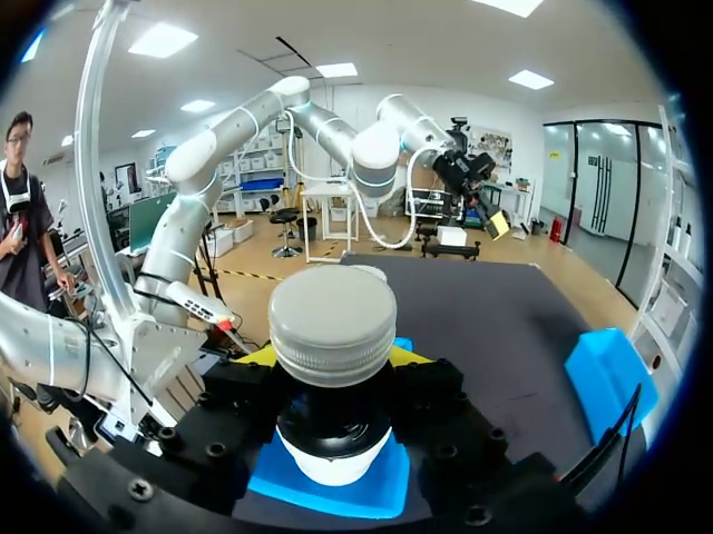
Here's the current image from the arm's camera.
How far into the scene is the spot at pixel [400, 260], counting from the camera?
Roughly 67.8 cm.
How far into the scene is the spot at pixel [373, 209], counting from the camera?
Roughly 415.7 cm.
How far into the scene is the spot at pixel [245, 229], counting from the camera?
Roughly 308.1 cm.
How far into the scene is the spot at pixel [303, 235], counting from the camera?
Roughly 290.8 cm.
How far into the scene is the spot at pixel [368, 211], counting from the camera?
Roughly 415.9 cm.
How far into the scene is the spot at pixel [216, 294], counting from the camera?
Roughly 127.0 cm.
